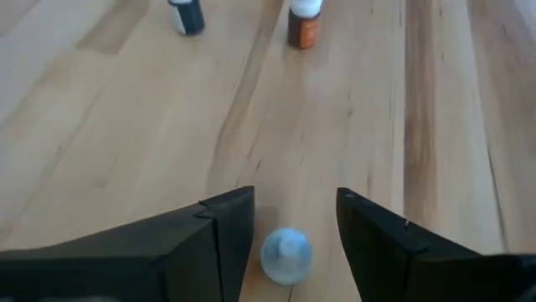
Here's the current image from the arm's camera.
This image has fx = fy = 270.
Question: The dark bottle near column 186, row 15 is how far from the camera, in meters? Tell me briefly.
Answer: Around 0.171 m.

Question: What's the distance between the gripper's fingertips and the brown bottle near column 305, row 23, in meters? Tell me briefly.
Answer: My estimate: 0.109 m.

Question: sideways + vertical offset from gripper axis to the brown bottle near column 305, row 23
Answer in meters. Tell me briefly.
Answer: Move 0.008 m to the right and 0.070 m up.

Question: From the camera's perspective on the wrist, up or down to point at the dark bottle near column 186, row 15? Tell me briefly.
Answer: Up, in the image.

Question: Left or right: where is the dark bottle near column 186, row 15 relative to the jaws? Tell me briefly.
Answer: Should be left.

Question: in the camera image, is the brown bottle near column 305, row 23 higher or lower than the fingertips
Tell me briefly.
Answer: In the camera image, the brown bottle near column 305, row 23 appears higher than the fingertips.

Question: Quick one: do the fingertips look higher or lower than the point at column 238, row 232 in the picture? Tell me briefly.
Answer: In the picture, the fingertips appear higher than the point at column 238, row 232.

